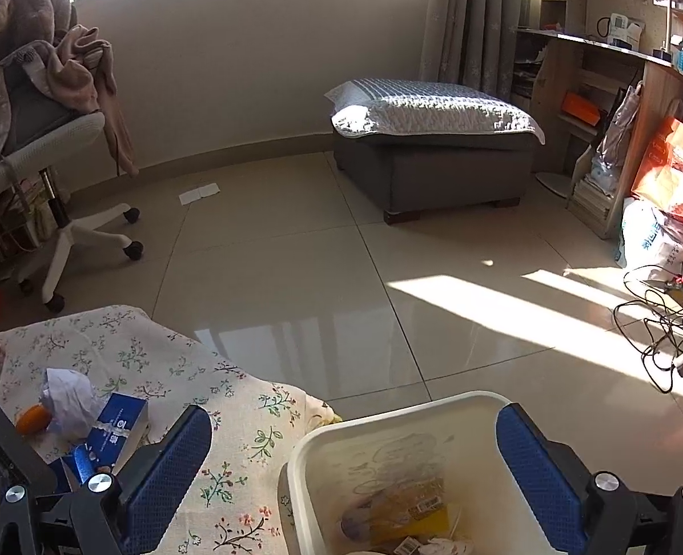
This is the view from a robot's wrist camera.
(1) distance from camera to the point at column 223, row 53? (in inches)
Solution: 51.1
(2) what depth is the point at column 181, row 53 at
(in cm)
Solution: 124.7
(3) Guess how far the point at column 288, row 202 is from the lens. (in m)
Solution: 1.222
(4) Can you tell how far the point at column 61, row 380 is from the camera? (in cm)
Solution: 25.6
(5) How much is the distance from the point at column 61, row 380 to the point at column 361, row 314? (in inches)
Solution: 24.3
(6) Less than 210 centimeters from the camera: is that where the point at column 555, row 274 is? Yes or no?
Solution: Yes
